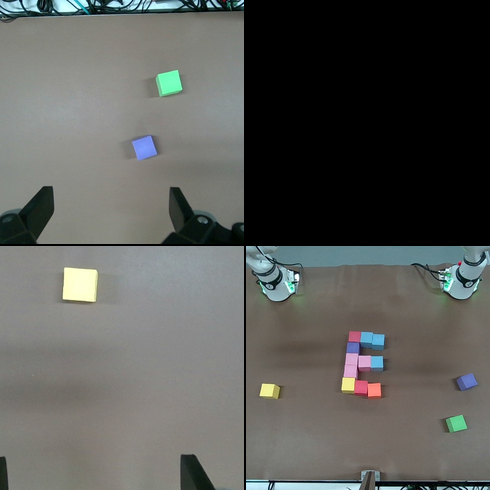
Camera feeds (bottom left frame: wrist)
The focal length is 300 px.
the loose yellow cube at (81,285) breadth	65mm
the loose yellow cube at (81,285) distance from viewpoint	562mm
